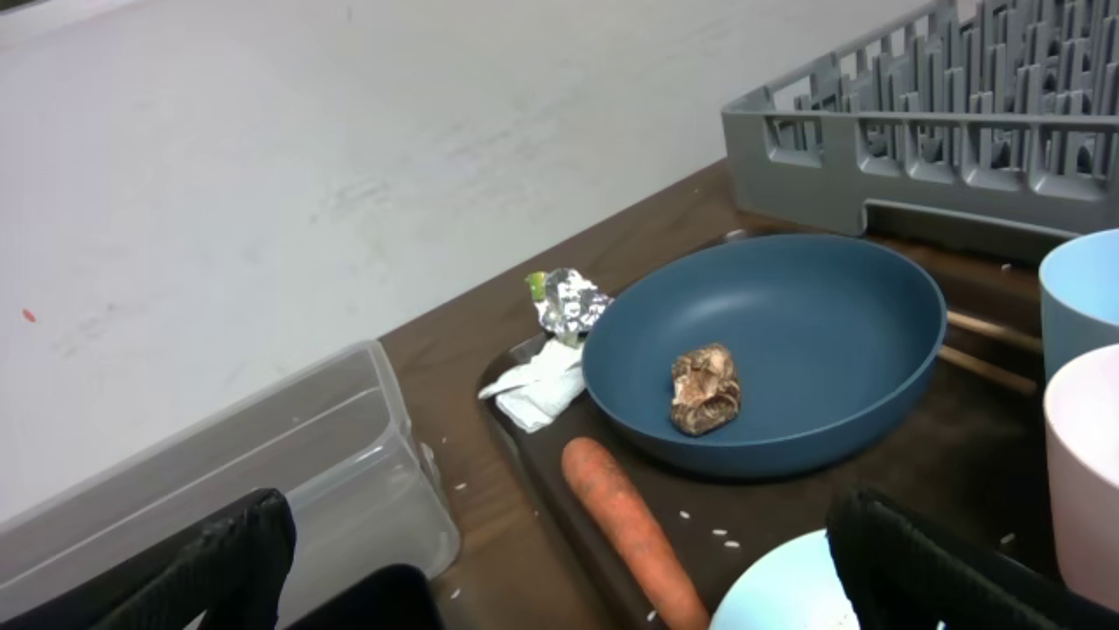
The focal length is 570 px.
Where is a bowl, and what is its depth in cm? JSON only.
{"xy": [822, 307], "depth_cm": 37.6}
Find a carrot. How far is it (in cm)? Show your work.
Position in the image: (597, 478)
Opposite edges: (616, 549), (657, 522)
Span in the image = √((657 − 616)² + (549 − 522)²) = 49 px
Actual span ≈ 2.3 cm
Distance = focal length × actual span ÷ span in the image = 570 × 2.3 ÷ 49 = 26.8 cm
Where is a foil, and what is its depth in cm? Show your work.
Position in the image: (569, 300)
Opposite edges: (542, 324), (581, 275)
Span in the image = √((581 − 542)² + (324 − 275)²) = 63 px
Actual span ≈ 5.4 cm
Distance = focal length × actual span ÷ span in the image = 570 × 5.4 ÷ 63 = 48.9 cm
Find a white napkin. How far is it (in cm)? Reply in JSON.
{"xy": [537, 387], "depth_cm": 40.5}
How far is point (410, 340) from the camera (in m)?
0.58
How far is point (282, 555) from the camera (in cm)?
9.2
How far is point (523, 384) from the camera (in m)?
0.41
